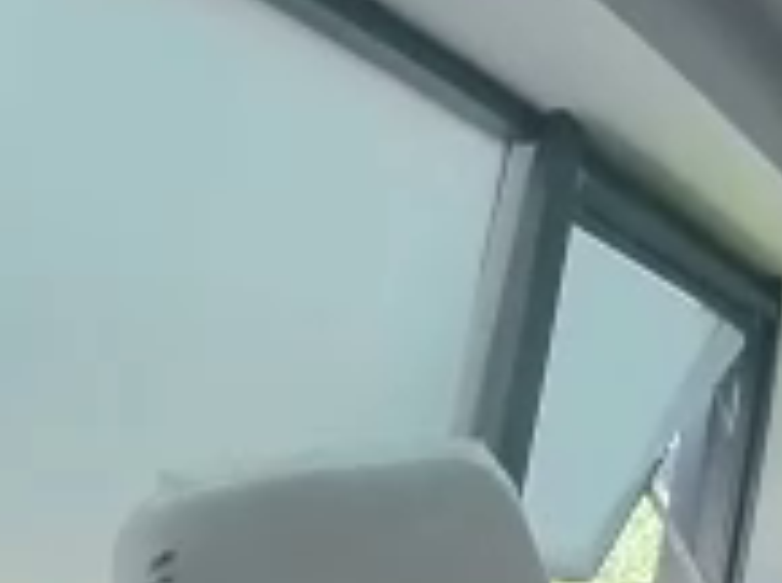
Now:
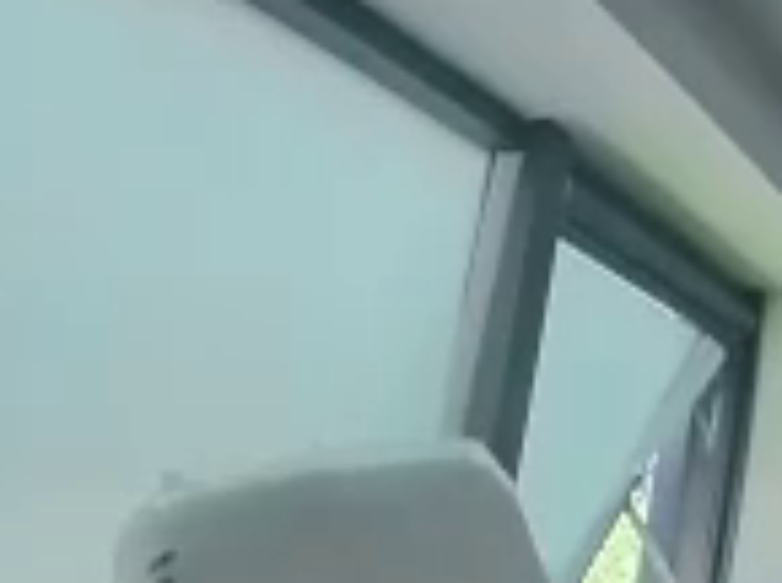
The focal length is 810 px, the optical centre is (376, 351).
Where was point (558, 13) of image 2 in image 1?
[562, 10]
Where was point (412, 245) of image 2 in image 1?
[428, 236]
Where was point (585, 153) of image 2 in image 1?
[597, 144]
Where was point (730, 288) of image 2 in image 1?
[749, 276]
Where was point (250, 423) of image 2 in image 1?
[269, 402]
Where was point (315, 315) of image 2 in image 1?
[332, 300]
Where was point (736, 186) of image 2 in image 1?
[747, 175]
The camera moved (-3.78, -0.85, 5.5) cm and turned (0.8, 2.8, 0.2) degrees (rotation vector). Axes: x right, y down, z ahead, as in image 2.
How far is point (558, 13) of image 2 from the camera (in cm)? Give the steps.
Match in image 1: (562, 10)
Lens distortion: too large to triangulate
Depth: about 100.0 cm
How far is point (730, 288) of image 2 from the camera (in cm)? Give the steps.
Match in image 1: (749, 276)
Lens distortion: too large to triangulate
Depth: about 178.3 cm
